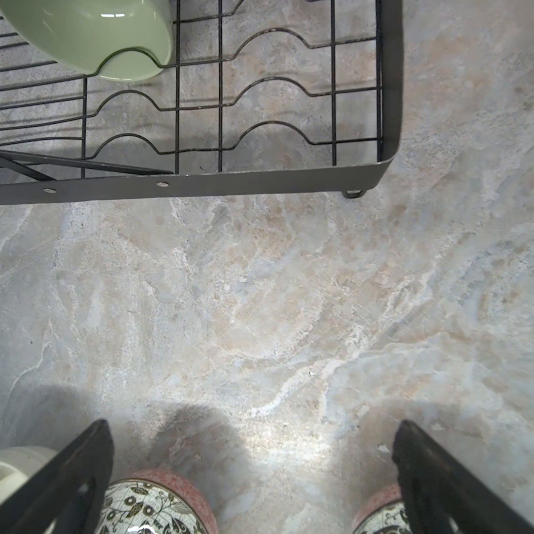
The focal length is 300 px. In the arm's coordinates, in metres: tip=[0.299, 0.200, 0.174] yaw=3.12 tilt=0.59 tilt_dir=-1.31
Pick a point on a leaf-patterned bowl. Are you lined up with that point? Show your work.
Leaf-patterned bowl: pixel (152, 503)
Where the gripper would land: (294, 351)
Gap right in the picture ≈ -0.092 m
Gap up in the picture ≈ -0.089 m
Picture right, in the arm's axes = (cos(yaw), sin(yaw)) = (cos(3.12), sin(3.12)) = (-1.000, 0.022)
Picture up, in the arm's axes = (-sin(yaw), cos(yaw)) = (-0.022, -1.000)
Move = gap right * picture right + gap up * picture up = -0.092 * (-1.000, 0.022) + (-0.089) * (-0.022, -1.000) = (0.094, 0.087) m
Goal = tip + move = (0.299, 0.200) + (0.094, 0.087) = (0.393, 0.287) m
Length of the move = sqrt(0.094^2 + 0.087^2) = 0.128 m
Lined up (within 0.02 m)? 0.128 >= 0.02, so no
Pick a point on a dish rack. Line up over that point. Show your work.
Dish rack: pixel (1, 130)
Where the gripper would land: (294, 351)
Gap right in the picture ≈ -0.305 m
Gap up in the picture ≈ 0.204 m
Picture right, in the arm's axes = (cos(yaw), sin(yaw)) = (cos(3.12), sin(3.12)) = (-1.000, 0.022)
Picture up, in the arm's axes = (-sin(yaw), cos(yaw)) = (-0.022, -1.000)
Move = gap right * picture right + gap up * picture up = -0.305 * (-1.000, 0.022) + 0.204 * (-0.022, -1.000) = (0.301, -0.211) m
Goal = tip + move = (0.299, 0.200) + (0.301, -0.211) = (0.600, -0.011) m
Length of the move = sqrt(0.301^2 + (-0.211)^2) = 0.368 m
Already lined up (within 0.02 m)? 0.368 >= 0.02, so no
